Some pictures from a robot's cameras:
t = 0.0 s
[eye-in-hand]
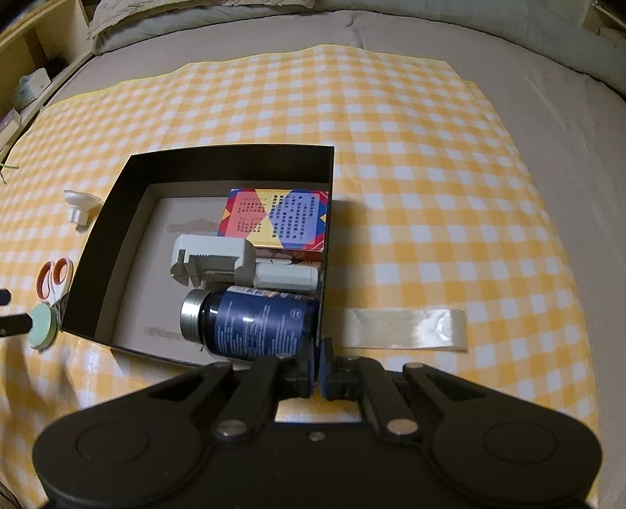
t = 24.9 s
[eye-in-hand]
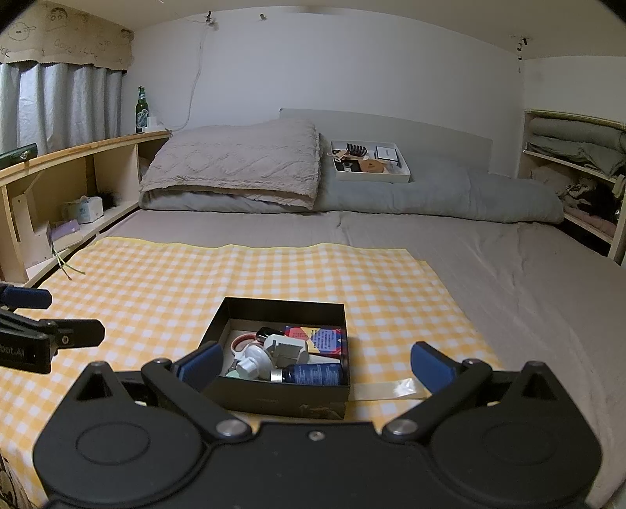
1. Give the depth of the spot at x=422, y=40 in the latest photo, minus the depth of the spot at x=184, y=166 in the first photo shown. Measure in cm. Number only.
81.8
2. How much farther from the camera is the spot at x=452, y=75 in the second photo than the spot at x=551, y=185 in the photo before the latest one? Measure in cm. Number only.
85.1
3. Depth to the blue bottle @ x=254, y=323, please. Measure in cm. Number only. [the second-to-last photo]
17.5
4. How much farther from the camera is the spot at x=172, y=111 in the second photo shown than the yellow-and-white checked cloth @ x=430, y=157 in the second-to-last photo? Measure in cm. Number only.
86.1
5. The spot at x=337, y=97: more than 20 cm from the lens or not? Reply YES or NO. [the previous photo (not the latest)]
YES.
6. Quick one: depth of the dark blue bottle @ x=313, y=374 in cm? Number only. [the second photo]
34.8
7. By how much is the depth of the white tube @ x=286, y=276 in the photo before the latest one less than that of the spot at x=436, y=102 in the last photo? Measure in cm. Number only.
101.9
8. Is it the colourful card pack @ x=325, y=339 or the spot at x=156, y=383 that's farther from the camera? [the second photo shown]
colourful card pack @ x=325, y=339
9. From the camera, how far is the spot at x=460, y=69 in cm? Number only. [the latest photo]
112.9
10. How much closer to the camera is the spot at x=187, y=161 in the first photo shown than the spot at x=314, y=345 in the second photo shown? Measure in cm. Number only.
19.3
